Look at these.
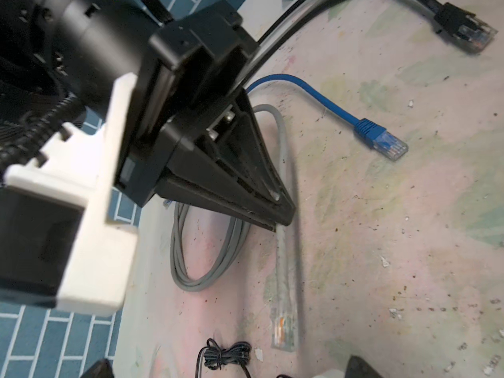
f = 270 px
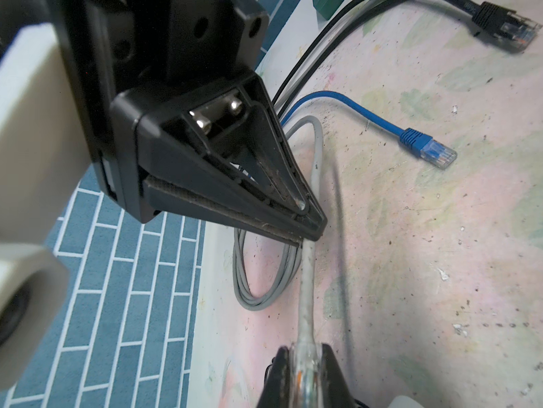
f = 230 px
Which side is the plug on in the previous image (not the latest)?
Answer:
right
